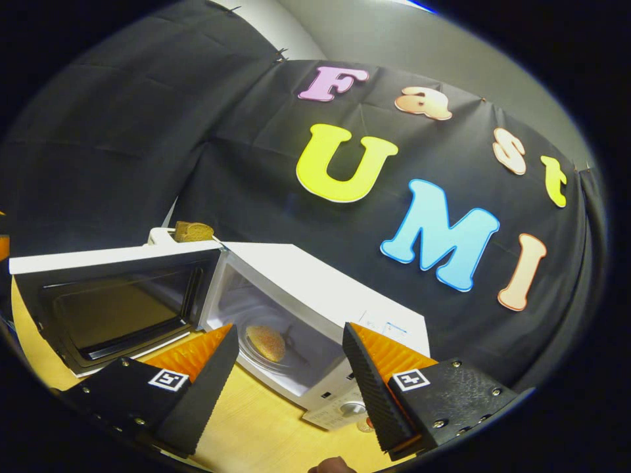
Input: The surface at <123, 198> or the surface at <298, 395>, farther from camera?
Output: the surface at <123, 198>
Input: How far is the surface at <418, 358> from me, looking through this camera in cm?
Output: about 8.8 centimeters
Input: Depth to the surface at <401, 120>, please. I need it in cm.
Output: about 67.9 centimeters
